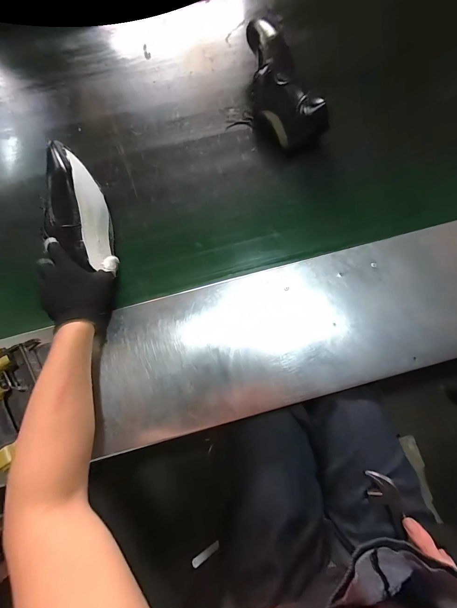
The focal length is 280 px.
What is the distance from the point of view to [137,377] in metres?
0.436

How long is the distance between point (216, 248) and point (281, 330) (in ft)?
0.648

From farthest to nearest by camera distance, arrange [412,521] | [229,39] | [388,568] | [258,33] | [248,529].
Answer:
[229,39] → [258,33] → [248,529] → [412,521] → [388,568]

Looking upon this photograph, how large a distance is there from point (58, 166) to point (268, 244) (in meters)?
0.394

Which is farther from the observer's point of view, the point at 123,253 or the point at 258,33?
the point at 258,33

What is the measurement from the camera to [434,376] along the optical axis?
1.152m

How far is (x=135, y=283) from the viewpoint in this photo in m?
0.487

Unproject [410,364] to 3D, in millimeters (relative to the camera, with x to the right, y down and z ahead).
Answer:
(283, 94, 430)

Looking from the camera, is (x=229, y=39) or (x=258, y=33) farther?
(x=229, y=39)

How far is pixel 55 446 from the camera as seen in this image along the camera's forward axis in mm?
305

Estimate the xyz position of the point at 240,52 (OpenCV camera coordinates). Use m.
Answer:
(0.029, -0.594, 0.649)

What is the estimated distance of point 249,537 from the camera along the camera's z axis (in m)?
0.418

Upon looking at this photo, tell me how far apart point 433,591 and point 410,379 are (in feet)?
3.605

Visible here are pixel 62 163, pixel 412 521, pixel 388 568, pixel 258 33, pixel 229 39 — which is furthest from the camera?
pixel 229 39

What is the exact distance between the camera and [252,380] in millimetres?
434

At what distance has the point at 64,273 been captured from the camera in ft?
1.363

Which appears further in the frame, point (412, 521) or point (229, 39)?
point (229, 39)

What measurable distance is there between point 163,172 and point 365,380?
0.541m

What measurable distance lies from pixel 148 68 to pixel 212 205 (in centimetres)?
39.3

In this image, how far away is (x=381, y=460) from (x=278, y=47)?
2.452 ft

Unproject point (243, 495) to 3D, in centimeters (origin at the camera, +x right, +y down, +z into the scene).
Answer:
(2.4, 30.7, 44.1)

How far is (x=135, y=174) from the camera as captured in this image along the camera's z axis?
56.5 cm

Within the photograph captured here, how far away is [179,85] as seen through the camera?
2.037ft
